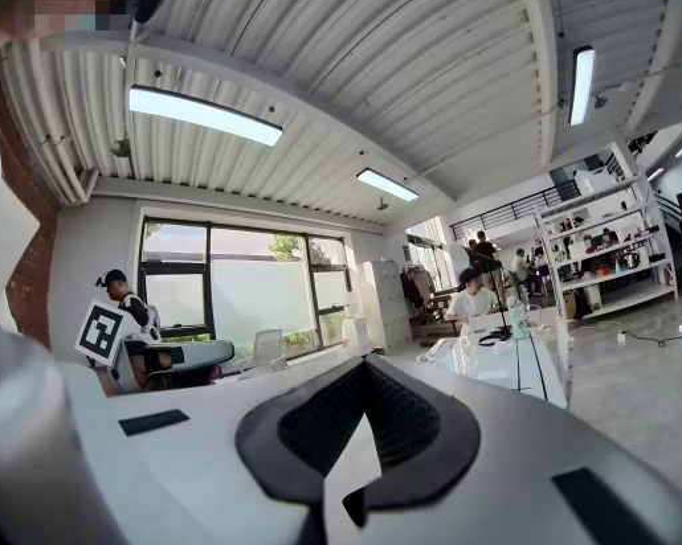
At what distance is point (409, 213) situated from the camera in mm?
4293

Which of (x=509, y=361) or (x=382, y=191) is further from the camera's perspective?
(x=382, y=191)

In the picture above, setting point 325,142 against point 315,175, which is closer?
point 325,142

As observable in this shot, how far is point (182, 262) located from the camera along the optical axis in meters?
2.39

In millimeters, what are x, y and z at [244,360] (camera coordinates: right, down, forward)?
(-1400, 1265, 2681)

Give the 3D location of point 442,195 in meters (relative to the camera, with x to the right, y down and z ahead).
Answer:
(1.810, -1.386, 3.129)

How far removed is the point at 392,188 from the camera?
2.48m

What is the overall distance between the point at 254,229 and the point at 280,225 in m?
0.42

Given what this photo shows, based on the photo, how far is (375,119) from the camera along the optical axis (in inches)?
66.68

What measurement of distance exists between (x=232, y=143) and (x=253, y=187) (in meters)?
0.83

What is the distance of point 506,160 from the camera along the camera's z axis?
2.39 metres

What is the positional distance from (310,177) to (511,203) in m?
5.22

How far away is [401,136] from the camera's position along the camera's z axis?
1.97 metres

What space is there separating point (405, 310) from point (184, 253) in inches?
159.81

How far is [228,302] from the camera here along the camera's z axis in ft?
8.99

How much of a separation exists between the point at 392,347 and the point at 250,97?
4084 mm

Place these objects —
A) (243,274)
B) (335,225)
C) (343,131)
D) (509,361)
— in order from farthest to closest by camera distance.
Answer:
(335,225) > (243,274) > (343,131) > (509,361)

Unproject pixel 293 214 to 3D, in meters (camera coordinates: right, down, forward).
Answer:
(-0.800, -0.943, 3.213)

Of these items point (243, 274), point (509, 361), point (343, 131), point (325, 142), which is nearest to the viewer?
point (509, 361)

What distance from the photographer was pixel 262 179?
2458 mm

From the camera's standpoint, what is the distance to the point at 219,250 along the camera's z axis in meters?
2.78

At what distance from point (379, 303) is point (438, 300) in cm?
175.1

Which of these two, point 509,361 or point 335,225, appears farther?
point 335,225
